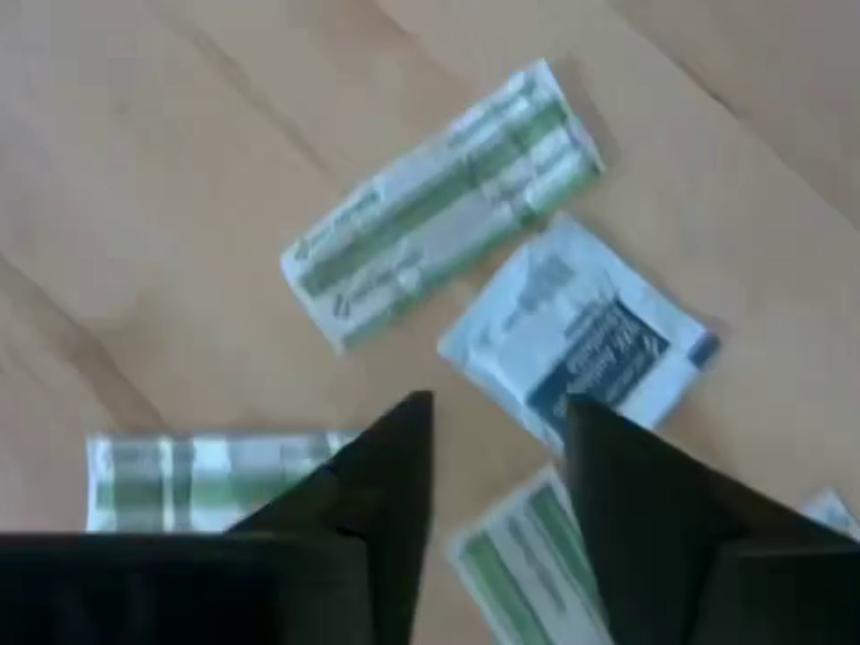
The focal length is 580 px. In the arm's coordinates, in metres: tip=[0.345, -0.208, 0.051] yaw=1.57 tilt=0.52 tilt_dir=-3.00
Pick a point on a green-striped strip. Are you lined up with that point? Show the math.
Green-striped strip: at (445, 189)
Spot straight below the gripper: (508, 426)
Gap right in the picture ≈ -0.016 m
Gap up in the picture ≈ 0.065 m
Picture right, in the arm's axes = (cos(yaw), sin(yaw)) = (cos(1.57), sin(1.57)) = (0.001, 1.000)
Picture up, in the arm's axes = (-sin(yaw), cos(yaw)) = (-1.000, 0.001)
Move = gap right × picture right + gap up × picture up = -0.016 × (0.001, 1.000) + 0.065 × (-1.000, 0.001) = (-0.065, -0.016) m
Target = tip + move = (0.345, -0.208) + (-0.065, -0.016) = (0.280, -0.224) m
Length of the move = √((-0.065)² + (-0.016)²) = 0.067 m
Lined up (within 0.02 m)? 0.067 ≥ 0.02, so no
